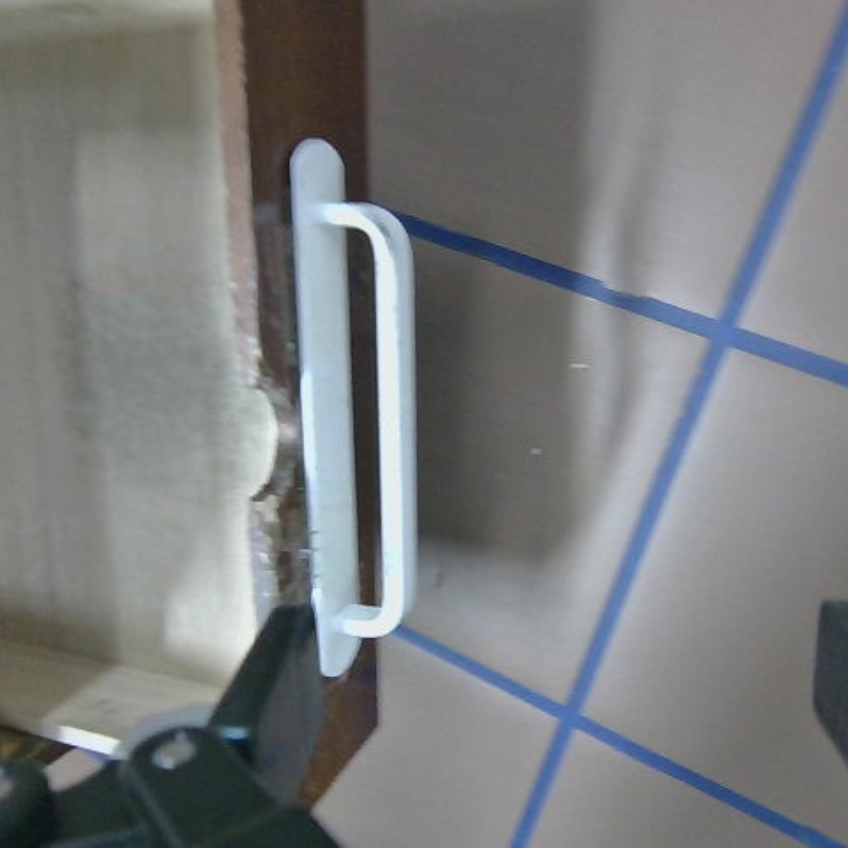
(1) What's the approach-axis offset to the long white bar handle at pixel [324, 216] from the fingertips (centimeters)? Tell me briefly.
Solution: About 13.8 cm, forward only.
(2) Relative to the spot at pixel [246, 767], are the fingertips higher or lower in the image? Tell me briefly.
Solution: The fingertips are higher in the image.
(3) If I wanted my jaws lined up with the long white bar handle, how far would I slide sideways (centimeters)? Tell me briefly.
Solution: That's 7.6 cm to the left.
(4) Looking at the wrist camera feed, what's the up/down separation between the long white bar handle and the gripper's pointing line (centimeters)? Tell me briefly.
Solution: Approximately 8.1 cm up.
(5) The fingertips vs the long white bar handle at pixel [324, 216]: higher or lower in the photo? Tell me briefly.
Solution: In the photo, the fingertips appear lower than the long white bar handle at pixel [324, 216].
